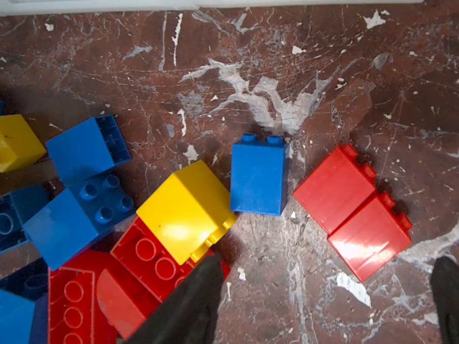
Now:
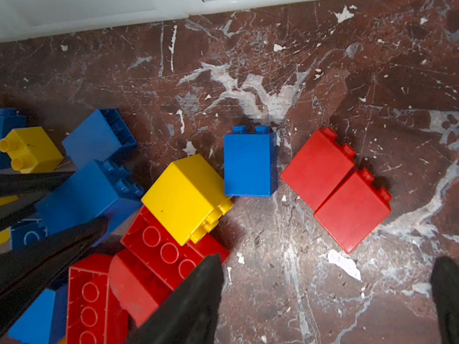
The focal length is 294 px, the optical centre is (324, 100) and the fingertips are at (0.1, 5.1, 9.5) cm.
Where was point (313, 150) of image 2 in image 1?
[331, 168]
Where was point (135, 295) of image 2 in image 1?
[124, 312]
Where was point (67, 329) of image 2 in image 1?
[50, 332]
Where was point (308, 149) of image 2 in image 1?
[326, 167]
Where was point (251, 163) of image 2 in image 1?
[262, 177]
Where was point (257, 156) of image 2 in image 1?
[269, 171]
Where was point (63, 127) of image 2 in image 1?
[46, 117]
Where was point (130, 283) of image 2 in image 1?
[119, 298]
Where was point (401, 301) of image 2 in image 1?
[411, 330]
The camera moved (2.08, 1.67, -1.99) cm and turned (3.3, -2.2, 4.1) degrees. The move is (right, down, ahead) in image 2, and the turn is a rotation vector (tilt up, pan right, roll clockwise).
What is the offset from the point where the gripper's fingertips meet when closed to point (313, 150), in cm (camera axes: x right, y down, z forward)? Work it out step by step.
In image 1: (331, 168)
Lens distortion: small
With the camera's turn undone = (331, 168) rotated by (-3.3, 2.2, -4.1) degrees = (348, 185)
Shift in x = 348 - 313 = 35 px
Pixels from centre = 348 - 324 = 24 px
Depth = (focal length * move right - pixels from centre * move ahead) / shift = (294 * 2.08 - 24 * (-1.99)) / 35 = (611.52 - (-47.76)) / 35 = 659.28 / 35 = 18.8 cm
Right of the camera: about -0.7 cm
Down from the camera: about 3.0 cm
From the fingertips = (right, down, depth) - fingertips = (-0.7, 3.0, 18.8) - (0.1, 5.1, 9.5) = (-0.8, -2.1, 9.3) cm
If I closed now, would that point be between the fingertips? no
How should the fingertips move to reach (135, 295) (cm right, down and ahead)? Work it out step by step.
In image 1: (124, 312)
Lens distortion: small
With the camera's turn undone = (124, 312) rotated by (-3.3, 2.2, -4.1) degrees = (148, 347)
Shift in y = 347 - 295 = 52 px
Pixels from centre = 347 - 100 = 247 px
Depth = (focal length * move down - pixels from centre * move ahead) / shift = (294 * 1.67 - 247 * (-1.99)) / 52 = (490.98 - (-491.53)) / 52 = 982.51 / 52 = 18.9 cm
Right of the camera: about -12.2 cm
Down from the camera: about 11.8 cm
From the fingertips = (right, down, depth) - fingertips = (-12.2, 11.8, 18.9) - (0.1, 5.1, 9.5) = (-12.3, 6.7, 9.4) cm
If I closed now, would that point be between the fingertips? no
